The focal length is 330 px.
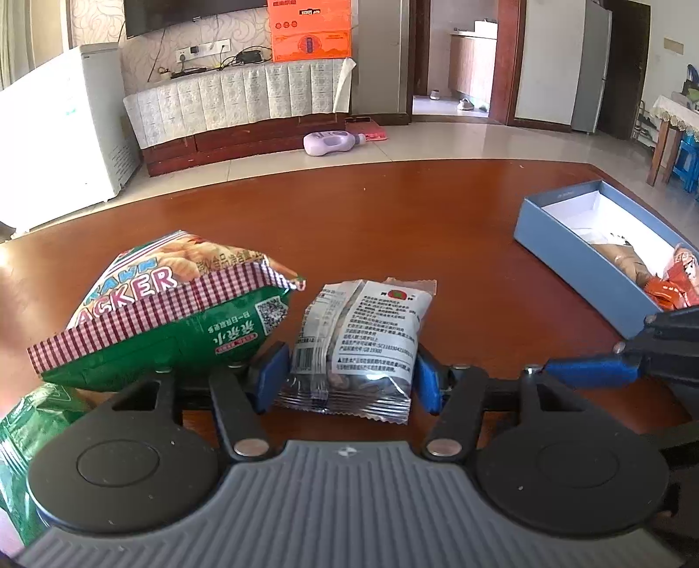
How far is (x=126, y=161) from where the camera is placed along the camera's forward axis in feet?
5.008

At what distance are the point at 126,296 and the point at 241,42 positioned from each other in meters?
2.156

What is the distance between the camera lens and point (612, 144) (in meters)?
2.540

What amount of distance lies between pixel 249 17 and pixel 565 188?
2109 millimetres

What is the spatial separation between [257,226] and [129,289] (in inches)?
7.38

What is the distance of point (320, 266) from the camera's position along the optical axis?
9.60 inches

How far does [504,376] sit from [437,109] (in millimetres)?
3002

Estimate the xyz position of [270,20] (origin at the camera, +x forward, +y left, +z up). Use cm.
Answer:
(123.2, 39.6, 126.6)

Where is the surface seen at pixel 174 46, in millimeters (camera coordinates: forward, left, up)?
(1448, 1095, 1428)

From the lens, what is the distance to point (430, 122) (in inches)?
88.30

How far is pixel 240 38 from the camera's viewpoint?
1.561 metres

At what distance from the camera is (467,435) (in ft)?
0.206

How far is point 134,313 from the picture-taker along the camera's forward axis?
9.9 cm

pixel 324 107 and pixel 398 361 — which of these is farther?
pixel 324 107

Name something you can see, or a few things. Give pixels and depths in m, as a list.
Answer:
- blue box (581, 258): 0.203 m
- brown table (393, 218): 0.294 m
- silver snack packet (358, 344): 0.135 m
- green prawn cracker bag (174, 315): 0.107 m

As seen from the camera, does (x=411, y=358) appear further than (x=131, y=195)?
No

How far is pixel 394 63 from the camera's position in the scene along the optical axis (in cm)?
185.9

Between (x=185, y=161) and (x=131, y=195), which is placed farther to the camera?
(x=185, y=161)
